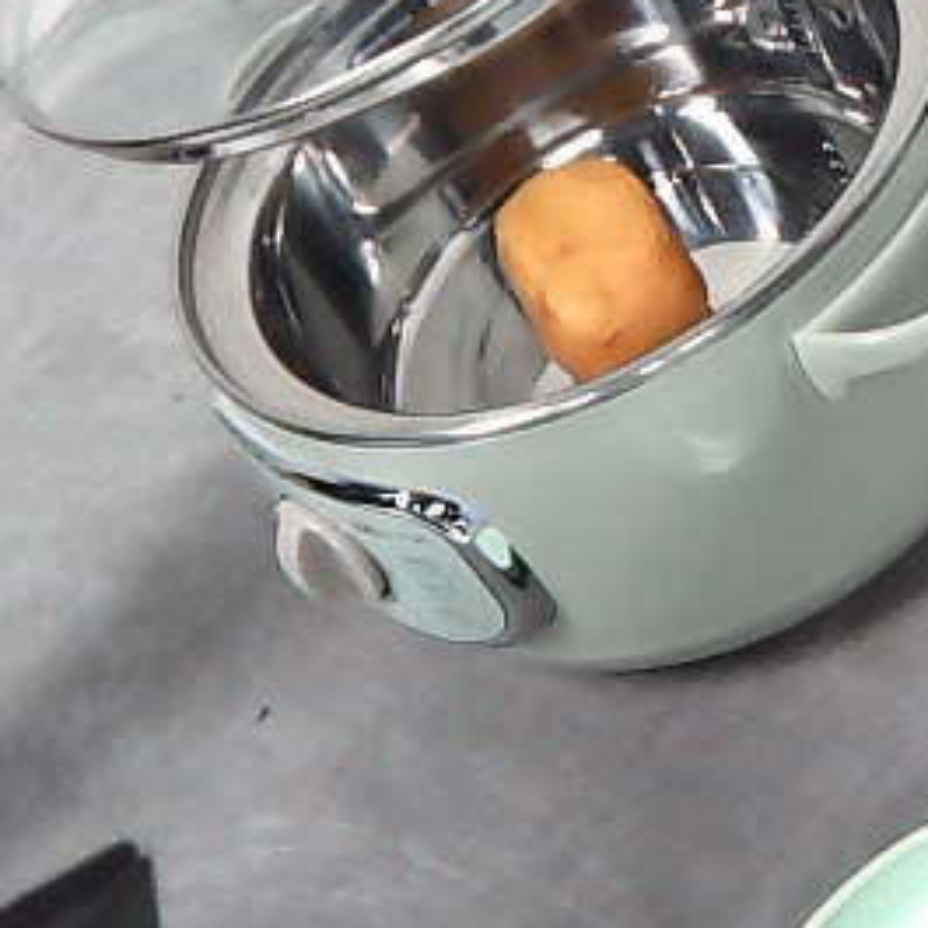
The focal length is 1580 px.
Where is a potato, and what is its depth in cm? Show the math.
Position in the image: (607, 264)
Endpoints: (522, 304), (668, 221)
Span in pixels = √((668 - 522)² + (304 - 221)²) = 168 px
True span ≈ 5.0 cm
Distance = focal length × true span / span in pixels = 1580 × 5.0 / 168 = 47.0 cm
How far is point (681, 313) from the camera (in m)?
0.47
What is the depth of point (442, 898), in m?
0.47
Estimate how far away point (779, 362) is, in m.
0.38
